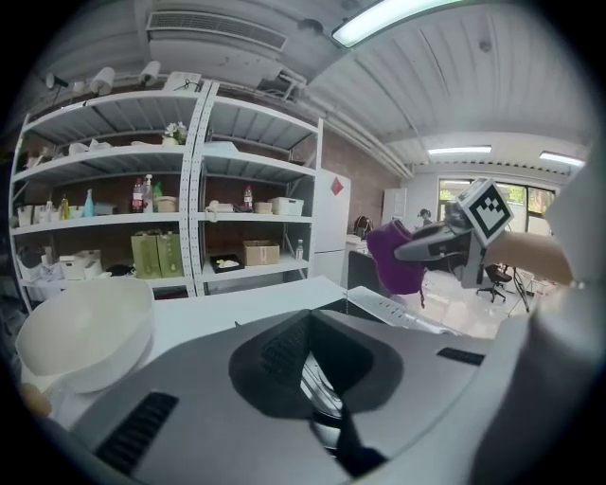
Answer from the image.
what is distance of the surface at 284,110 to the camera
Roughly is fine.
152 cm

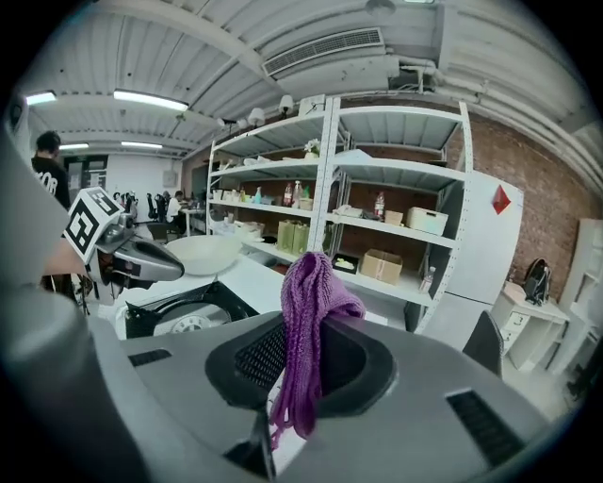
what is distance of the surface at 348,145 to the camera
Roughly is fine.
137 cm

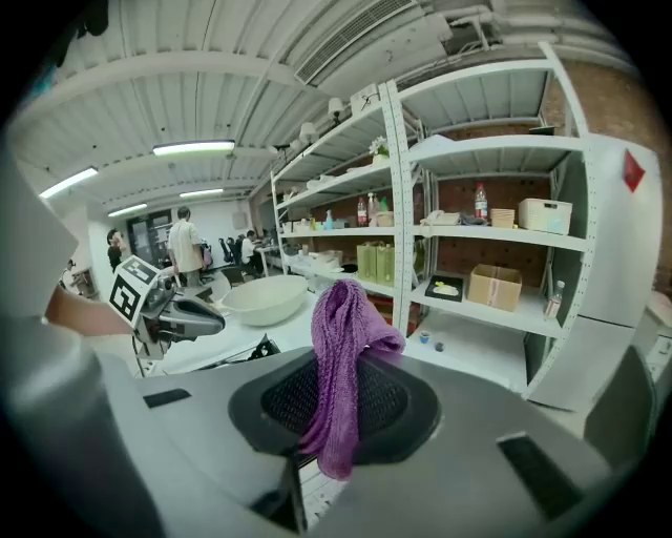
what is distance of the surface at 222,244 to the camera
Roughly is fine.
461 cm

